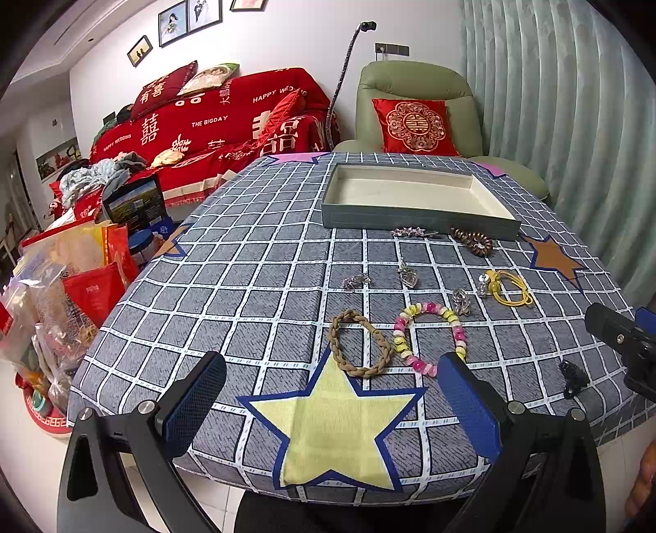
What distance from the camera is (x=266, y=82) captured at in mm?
1317

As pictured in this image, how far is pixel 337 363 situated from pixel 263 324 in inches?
2.93

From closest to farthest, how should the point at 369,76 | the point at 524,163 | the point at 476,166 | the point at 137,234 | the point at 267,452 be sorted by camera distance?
the point at 267,452 → the point at 137,234 → the point at 476,166 → the point at 524,163 → the point at 369,76

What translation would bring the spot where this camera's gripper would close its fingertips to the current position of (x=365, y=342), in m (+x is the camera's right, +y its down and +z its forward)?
(0.028, 0.016, 0.069)

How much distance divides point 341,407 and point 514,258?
29.2cm

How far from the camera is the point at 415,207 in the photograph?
376mm

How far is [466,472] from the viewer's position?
0.112 meters

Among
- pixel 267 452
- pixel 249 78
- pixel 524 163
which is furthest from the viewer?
pixel 249 78

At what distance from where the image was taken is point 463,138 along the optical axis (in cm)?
113.6

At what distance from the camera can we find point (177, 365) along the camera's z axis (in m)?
0.182

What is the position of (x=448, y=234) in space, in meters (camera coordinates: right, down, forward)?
(0.161, -0.063, 0.318)

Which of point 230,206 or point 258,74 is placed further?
point 258,74

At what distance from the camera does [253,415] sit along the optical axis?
15.3 centimetres

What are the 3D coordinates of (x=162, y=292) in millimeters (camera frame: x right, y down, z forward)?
(-201, 14, 254)

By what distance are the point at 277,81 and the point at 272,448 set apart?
1920 mm

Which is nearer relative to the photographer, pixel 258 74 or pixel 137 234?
pixel 137 234

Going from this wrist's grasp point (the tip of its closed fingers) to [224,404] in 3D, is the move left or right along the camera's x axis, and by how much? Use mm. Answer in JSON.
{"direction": "left", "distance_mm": 78}

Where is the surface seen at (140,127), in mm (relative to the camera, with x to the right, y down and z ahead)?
(-1668, -1339, 1429)

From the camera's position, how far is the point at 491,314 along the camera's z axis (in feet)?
0.694

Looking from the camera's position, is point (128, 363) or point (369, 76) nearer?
point (128, 363)

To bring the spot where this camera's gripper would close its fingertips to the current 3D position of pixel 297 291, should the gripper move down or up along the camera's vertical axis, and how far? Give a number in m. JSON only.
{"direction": "up", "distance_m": 0.024}

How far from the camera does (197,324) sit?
218 millimetres

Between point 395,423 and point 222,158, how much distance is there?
53.43 inches

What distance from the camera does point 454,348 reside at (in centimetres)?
18.9

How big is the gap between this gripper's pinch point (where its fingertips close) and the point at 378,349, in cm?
7.7

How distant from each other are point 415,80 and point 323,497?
67.72 inches

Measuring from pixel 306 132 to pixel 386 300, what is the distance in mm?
1018
